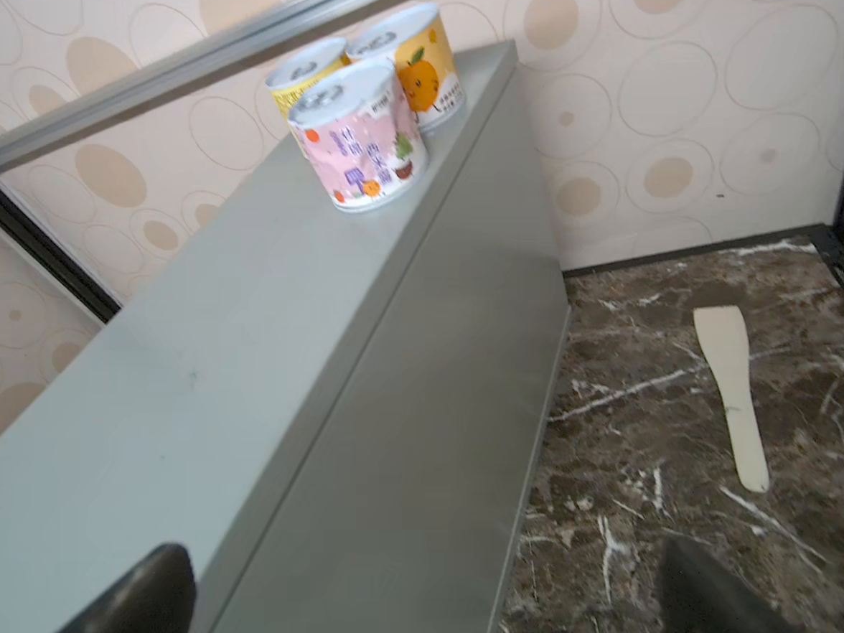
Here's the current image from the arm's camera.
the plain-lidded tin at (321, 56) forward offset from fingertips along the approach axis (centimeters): 36.3
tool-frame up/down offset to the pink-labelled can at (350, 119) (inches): 1.8 up
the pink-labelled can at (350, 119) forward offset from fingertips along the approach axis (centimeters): 22.8
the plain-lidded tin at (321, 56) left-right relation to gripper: left
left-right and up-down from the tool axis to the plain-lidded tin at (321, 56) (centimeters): 7.7 to the left, then 7.0 up
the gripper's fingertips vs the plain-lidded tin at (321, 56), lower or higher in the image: lower
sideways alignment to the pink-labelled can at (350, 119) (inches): 1.5 to the left
